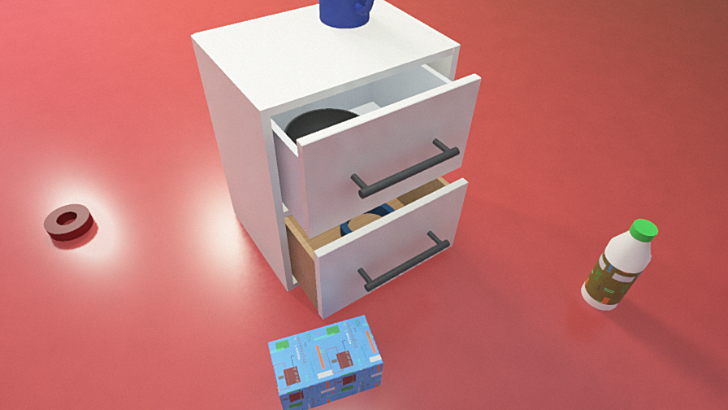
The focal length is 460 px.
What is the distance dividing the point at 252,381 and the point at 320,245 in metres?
0.24

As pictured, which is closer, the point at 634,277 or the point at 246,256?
the point at 634,277

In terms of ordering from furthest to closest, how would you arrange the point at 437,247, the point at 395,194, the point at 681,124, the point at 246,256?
the point at 681,124, the point at 246,256, the point at 437,247, the point at 395,194

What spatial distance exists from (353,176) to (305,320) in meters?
0.26

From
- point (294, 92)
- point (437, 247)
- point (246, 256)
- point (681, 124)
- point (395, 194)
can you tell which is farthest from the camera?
point (681, 124)

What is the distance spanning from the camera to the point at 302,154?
47.0cm

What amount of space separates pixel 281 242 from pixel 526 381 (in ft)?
1.24

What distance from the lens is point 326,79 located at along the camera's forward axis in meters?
0.53

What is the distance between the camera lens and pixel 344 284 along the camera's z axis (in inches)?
25.14

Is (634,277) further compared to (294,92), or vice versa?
(634,277)

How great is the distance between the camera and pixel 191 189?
0.86 meters

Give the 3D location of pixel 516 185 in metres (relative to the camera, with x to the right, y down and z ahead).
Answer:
(0.295, -0.037, 0.895)

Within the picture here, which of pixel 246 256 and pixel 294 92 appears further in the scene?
pixel 246 256

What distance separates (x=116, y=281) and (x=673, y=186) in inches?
40.10

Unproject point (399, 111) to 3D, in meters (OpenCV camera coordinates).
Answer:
(0.039, -0.104, 0.516)

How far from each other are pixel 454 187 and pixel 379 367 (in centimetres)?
26.5

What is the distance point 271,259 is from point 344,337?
19.4cm

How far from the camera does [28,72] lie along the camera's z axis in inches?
44.85

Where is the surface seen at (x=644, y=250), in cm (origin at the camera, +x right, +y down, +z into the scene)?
(37.4, 6.1, 61.7)

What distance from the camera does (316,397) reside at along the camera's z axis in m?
0.57

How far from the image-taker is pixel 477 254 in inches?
30.40

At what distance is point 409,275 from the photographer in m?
0.74

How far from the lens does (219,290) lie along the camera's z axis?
709mm
